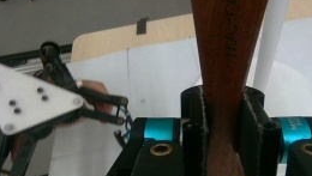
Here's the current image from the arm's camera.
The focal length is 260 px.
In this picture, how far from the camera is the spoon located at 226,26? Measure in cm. around 7.2 centimetres
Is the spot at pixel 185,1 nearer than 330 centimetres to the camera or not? yes
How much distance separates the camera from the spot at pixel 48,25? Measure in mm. around 1736 millimetres
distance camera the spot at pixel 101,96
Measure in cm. around 28.7 centimetres
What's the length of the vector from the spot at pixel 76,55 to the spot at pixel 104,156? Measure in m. around 0.254 metres
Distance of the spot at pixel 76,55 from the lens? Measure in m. around 0.563 metres
